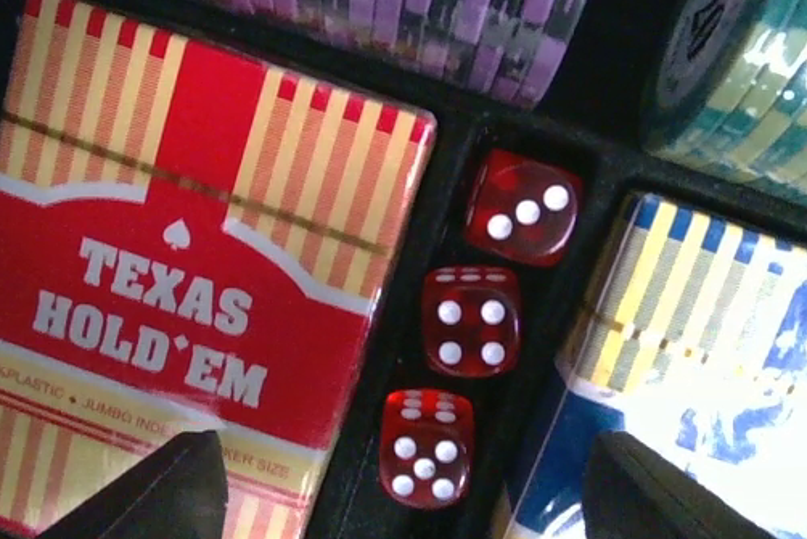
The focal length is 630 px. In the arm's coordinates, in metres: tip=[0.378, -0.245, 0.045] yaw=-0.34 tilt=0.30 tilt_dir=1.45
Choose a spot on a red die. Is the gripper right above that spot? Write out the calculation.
Red die: pixel (428, 422)
Spot straight below the gripper: (411, 439)
Error right in the image: about 0.003 m
Error up in the image: about 0.002 m
Image right, in the arm's axes = (cos(yaw), sin(yaw)) = (cos(-0.34), sin(-0.34)) = (0.943, -0.333)
Image up, in the arm's axes = (-sin(yaw), cos(yaw)) = (0.333, 0.943)
Move = error right * image right + error up * image up = 0.003 * (0.943, -0.333) + 0.002 * (0.333, 0.943) = (0.003, 0.001) m
New position = tip + move = (0.378, -0.245) + (0.003, 0.001) = (0.381, -0.244) m
Distance to move = sqrt(0.003^2 + 0.001^2) = 0.003 m
Lined up (within 0.02 m)? 0.003 < 0.02, so yes
